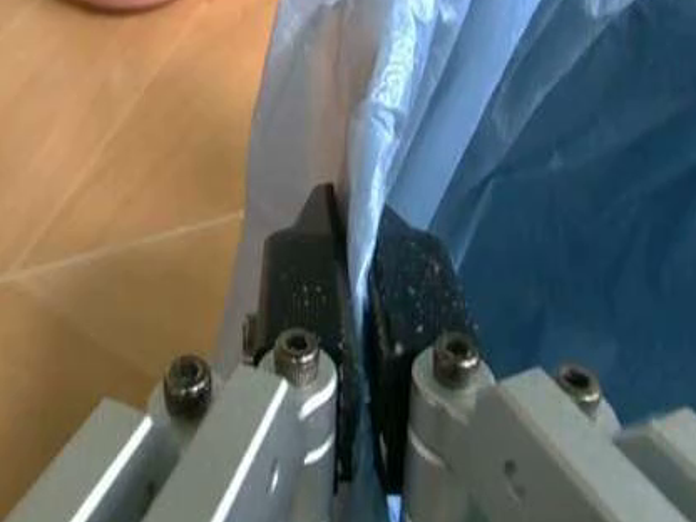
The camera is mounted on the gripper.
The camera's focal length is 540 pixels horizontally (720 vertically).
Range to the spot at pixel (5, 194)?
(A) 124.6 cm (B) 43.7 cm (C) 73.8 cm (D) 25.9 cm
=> B
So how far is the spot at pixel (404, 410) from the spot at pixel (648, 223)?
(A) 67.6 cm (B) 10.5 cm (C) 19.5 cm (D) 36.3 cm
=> C
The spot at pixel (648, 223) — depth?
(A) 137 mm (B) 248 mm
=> B
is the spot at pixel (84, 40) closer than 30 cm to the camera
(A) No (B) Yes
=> A
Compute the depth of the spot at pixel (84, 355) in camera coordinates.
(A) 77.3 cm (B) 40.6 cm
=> B
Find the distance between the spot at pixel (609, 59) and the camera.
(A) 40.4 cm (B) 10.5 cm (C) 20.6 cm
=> C
